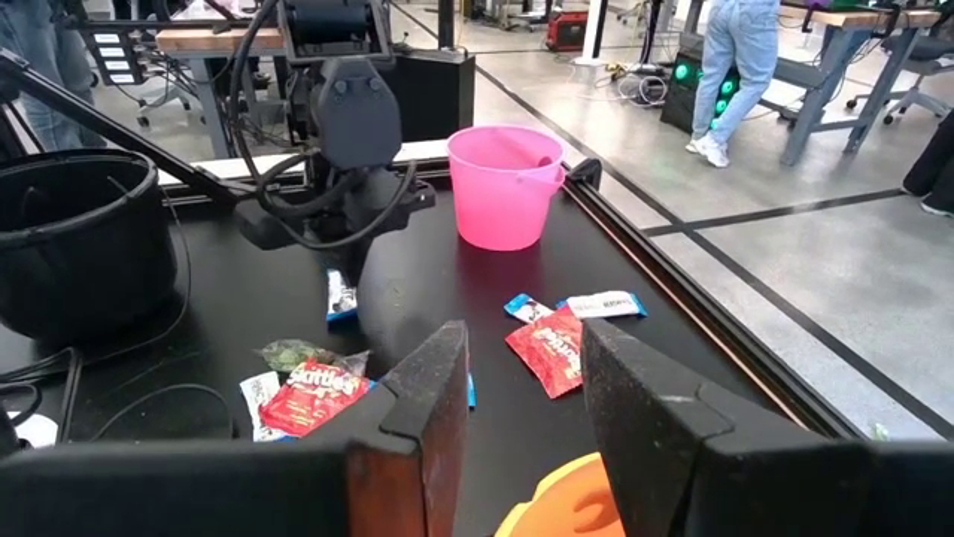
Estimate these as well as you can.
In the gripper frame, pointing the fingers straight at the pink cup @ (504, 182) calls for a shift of 2.0 centimeters to the right and 5.0 centimeters down.
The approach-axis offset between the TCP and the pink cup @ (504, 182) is 44.3 centimeters.
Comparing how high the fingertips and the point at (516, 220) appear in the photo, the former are lower.
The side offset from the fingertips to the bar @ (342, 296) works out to 15.3 centimeters to the left.
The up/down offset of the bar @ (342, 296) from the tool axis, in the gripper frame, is 15.6 centimeters down.
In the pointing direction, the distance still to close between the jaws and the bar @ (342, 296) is 37.1 centimeters.
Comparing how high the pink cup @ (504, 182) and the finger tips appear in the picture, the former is higher.
